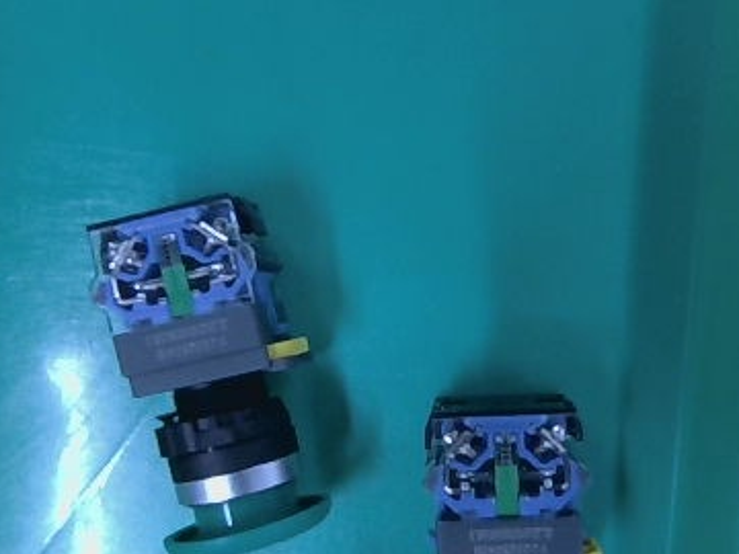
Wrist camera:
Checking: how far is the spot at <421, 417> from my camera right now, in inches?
9.5 inches.
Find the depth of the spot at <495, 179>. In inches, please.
9.2 inches.
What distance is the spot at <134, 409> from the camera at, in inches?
9.7 inches.
